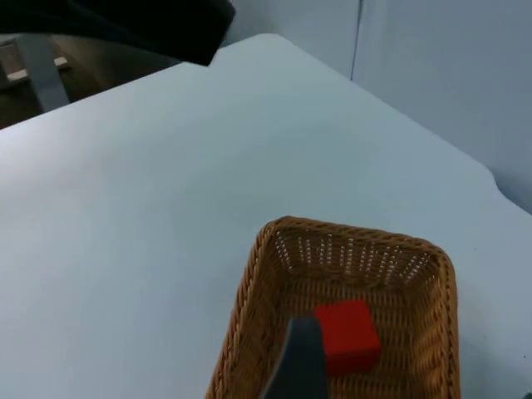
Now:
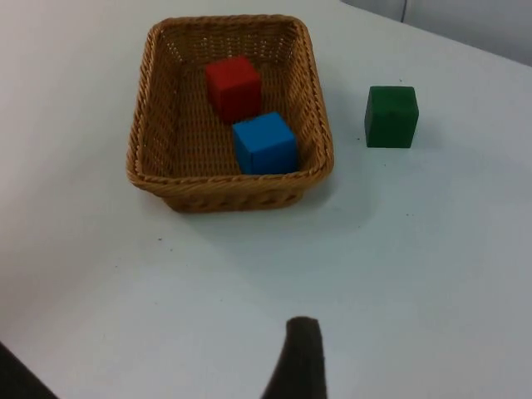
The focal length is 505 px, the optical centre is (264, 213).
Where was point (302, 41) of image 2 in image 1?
[444, 290]
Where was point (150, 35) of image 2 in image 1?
[259, 241]
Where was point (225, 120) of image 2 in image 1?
[328, 372]
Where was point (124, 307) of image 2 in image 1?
out of view
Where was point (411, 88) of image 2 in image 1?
out of view
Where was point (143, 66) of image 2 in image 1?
[240, 294]
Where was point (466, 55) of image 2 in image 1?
out of view
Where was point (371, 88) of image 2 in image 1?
[530, 395]
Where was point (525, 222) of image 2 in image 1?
out of view
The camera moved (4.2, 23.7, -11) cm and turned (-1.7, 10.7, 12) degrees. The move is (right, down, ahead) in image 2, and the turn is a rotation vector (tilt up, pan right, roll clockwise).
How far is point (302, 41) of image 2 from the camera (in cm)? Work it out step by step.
Match in image 1: (444, 290)
Lens distortion: small
Corrected for the turn = (444, 290) rotated by (1.7, -10.7, -12) degrees = (353, 244)
Shift in y = 244 - 41 = 203 px
Pixels from centre = 244 - 213 = 31 px
Depth = (focal length * move down - pixels from centre * move ahead) / shift = (505 * 23.7 - 31 * (-11)) / 203 = (11968.5 - (-341)) / 203 = 12309.5 / 203 = 60.6 cm
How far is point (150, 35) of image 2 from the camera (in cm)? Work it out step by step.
Match in image 1: (259, 241)
Lens distortion: small
Corrected for the turn = (259, 241) rotated by (1.7, -10.7, -12) degrees = (169, 237)
Shift in y = 237 - 35 = 202 px
Pixels from centre = 237 - 213 = 24 px
Depth = (focal length * move down - pixels from centre * move ahead) / shift = (505 * 23.7 - 24 * (-11)) / 202 = (11968.5 - (-264)) / 202 = 12232.5 / 202 = 60.6 cm
